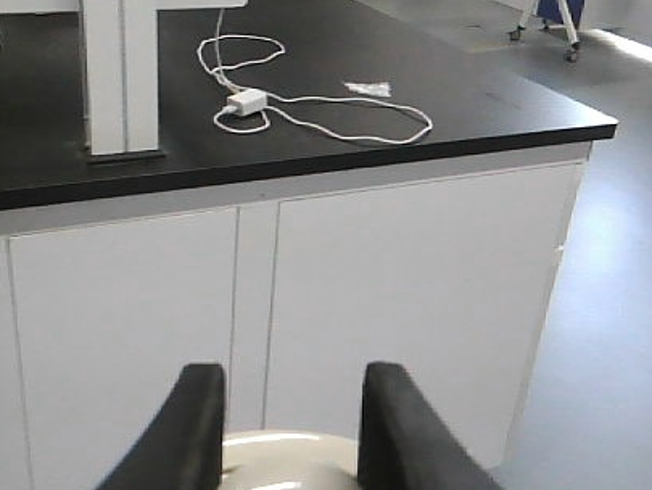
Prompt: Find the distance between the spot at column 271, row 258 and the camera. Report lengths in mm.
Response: approximately 1081 mm

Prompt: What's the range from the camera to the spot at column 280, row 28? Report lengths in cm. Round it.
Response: approximately 161 cm

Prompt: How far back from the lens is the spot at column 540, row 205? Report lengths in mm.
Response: approximately 1249 mm

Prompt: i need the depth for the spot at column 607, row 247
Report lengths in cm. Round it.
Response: approximately 257 cm

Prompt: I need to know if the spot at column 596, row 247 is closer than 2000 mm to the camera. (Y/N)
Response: N

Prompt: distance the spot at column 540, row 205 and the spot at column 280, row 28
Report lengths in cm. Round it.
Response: approximately 67 cm

